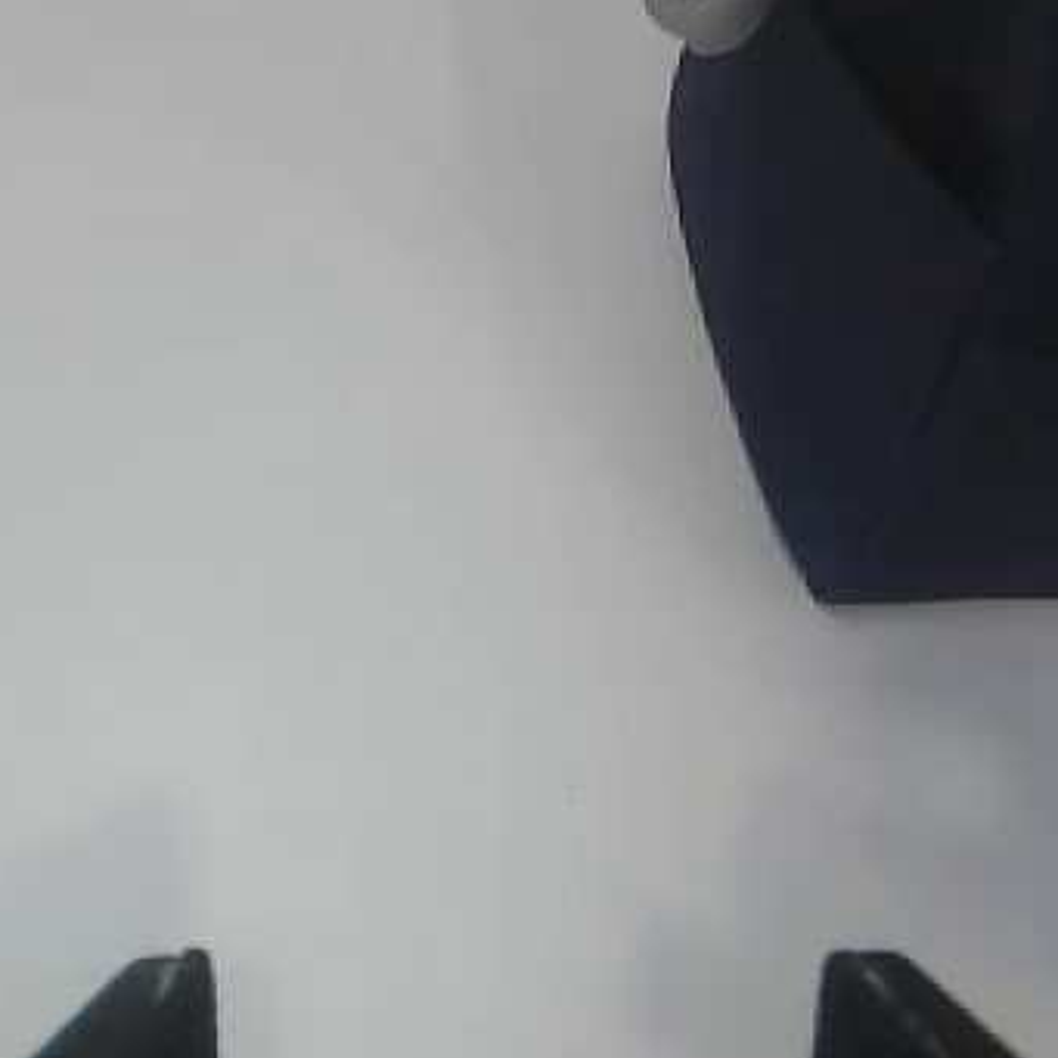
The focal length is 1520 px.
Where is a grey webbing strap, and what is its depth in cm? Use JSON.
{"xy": [712, 20], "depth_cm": 31.6}
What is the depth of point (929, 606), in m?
0.35
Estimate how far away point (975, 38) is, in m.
0.26
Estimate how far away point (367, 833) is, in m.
0.30
